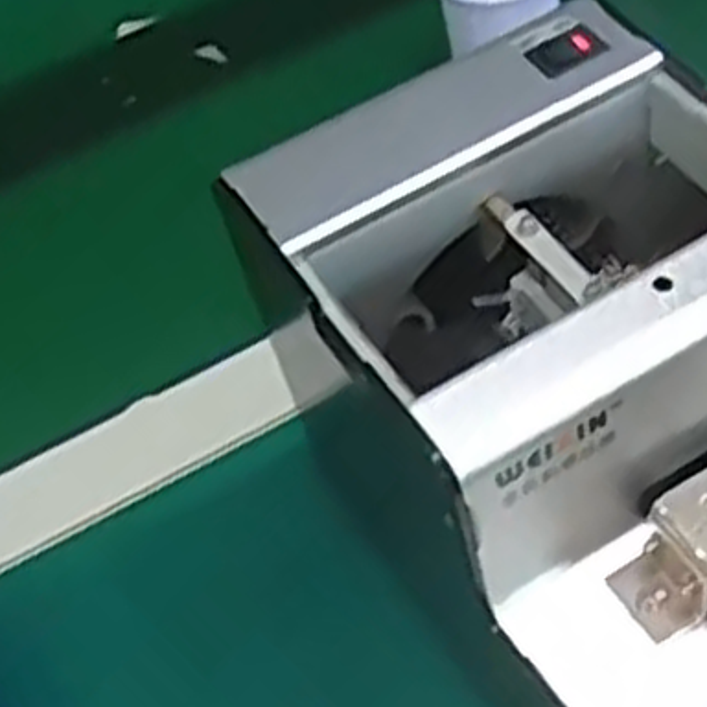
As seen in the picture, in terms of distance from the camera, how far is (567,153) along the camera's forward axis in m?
0.363

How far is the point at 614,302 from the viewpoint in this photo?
30.2 cm

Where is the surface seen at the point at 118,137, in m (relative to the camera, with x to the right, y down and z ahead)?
(-0.115, -0.107, 0.682)

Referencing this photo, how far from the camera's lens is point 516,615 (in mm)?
323

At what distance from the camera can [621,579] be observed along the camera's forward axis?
328mm

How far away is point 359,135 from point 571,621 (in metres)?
0.145

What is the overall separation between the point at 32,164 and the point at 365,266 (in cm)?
40.5

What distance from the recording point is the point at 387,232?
0.349m

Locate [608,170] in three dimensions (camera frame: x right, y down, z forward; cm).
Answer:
(7.5, -5.4, 37.4)

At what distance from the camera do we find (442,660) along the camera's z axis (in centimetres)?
40.5

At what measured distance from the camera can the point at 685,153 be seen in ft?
1.183

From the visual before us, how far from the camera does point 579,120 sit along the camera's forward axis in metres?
0.359

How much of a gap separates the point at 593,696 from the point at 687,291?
0.339ft

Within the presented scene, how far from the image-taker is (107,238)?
69.5cm

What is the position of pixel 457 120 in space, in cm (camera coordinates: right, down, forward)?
(2.9, -6.4, 35.8)
